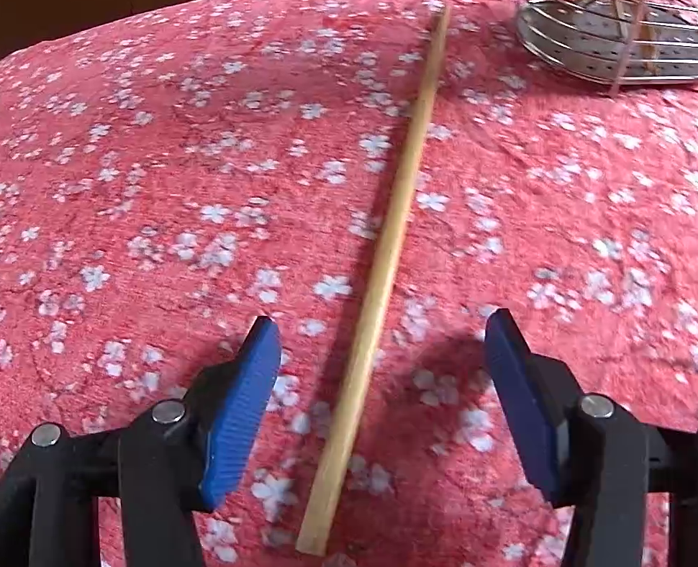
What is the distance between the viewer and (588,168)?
154mm

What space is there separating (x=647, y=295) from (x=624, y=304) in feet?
0.034

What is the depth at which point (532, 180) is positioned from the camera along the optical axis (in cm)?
15.3

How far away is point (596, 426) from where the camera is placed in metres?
0.070

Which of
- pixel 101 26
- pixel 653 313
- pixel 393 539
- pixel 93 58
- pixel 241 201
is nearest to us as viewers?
pixel 393 539

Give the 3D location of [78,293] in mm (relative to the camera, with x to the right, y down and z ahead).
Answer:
(-102, 8, 146)

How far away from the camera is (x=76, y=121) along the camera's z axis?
0.659 feet

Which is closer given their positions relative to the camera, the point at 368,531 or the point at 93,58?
the point at 368,531

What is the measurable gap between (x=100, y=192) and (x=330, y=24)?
15.5cm

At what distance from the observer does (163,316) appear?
0.139 meters

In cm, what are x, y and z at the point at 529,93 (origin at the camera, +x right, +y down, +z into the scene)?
(8.3, -8.6, 17.9)

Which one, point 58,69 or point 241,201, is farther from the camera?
point 58,69

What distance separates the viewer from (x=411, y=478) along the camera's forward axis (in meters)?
0.109

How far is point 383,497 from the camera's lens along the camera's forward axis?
108mm

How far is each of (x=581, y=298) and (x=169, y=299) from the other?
0.135 metres

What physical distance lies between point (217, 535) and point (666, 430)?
11.1 cm

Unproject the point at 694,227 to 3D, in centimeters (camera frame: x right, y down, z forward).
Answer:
(13.5, -1.7, 13.5)

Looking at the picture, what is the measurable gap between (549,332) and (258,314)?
89 mm

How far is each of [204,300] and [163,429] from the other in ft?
0.227

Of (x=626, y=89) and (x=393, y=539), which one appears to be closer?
(x=393, y=539)

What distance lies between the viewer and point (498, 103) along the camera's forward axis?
0.178 m

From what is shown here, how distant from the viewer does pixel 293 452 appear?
116 millimetres

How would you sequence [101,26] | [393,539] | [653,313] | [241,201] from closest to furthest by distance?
1. [393,539]
2. [653,313]
3. [241,201]
4. [101,26]
